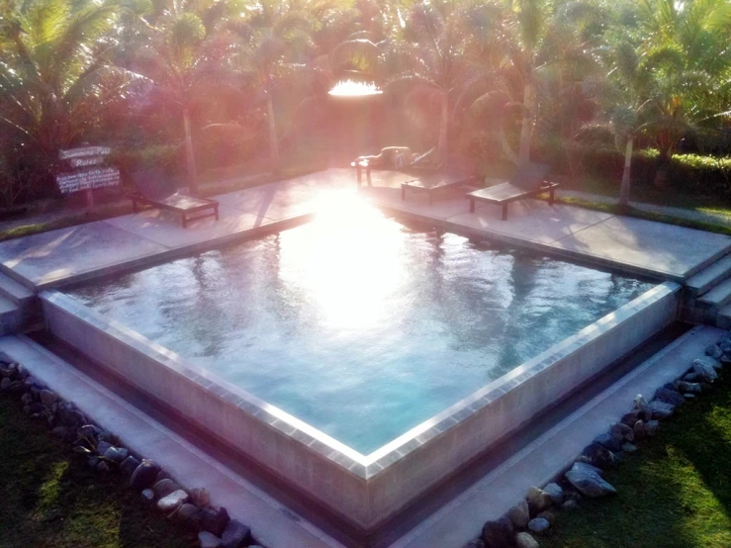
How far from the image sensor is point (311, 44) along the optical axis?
55.2ft

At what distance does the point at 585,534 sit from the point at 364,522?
1.79 metres

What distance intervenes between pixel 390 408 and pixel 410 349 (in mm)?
1322

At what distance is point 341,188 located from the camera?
15.7m

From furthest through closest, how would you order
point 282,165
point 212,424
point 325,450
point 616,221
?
point 282,165
point 616,221
point 212,424
point 325,450

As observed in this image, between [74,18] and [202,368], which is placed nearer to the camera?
[202,368]

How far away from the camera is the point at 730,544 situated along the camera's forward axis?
5.46m

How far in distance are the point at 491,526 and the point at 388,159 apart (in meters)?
12.8

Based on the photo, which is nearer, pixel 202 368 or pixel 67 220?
pixel 202 368

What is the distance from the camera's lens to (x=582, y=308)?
9359 mm

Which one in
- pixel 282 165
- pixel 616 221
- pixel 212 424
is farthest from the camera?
pixel 282 165

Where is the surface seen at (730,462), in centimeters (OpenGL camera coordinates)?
(344, -178, -648)

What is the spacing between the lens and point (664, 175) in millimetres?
14688

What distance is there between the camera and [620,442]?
6.70 m

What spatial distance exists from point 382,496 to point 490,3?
11987 millimetres

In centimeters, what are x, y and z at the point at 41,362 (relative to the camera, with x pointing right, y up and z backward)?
(-407, -111, -861)

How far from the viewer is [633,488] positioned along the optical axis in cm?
611

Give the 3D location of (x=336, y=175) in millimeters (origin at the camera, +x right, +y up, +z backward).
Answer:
(-709, 2431, -16953)

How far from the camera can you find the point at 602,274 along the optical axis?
1055 cm

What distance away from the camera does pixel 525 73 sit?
14859 mm

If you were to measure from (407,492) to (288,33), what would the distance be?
12.4 meters

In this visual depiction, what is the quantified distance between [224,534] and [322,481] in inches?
36.6

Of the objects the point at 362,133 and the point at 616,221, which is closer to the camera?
the point at 616,221
